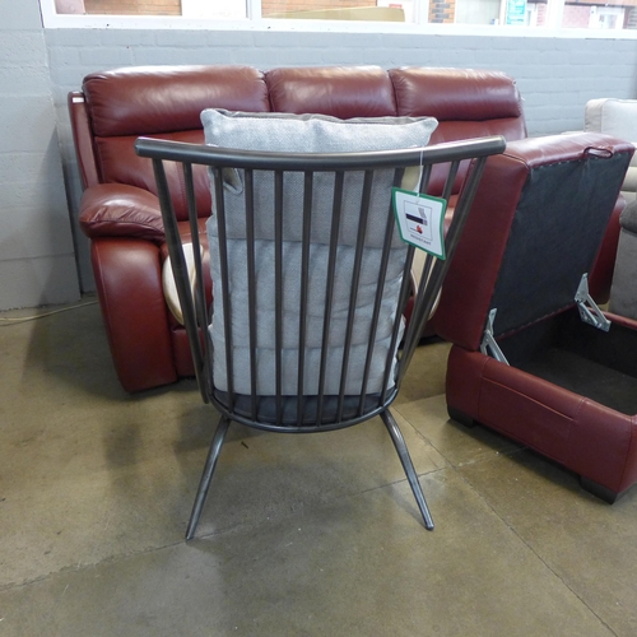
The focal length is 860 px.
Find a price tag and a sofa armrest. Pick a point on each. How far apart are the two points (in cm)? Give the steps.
Price tag: pixel (421, 221), depth ~ 170.8 cm
Sofa armrest: pixel (121, 213), depth ~ 261.2 cm
Gap across the image ~ 81.2 cm
Depth gap = 261.2 - 170.8 = 90.4 cm
Total distance = sqrt(gap across the image**2 + depth gap**2) = sqrt(81.2**2 + 90.4**2) = 121.5 cm
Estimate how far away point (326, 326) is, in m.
1.876
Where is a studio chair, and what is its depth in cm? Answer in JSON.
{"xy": [305, 286], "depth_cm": 181.2}
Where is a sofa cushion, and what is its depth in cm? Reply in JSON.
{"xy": [321, 222], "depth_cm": 179.4}
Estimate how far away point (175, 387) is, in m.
2.848
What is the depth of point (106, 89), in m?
3.151
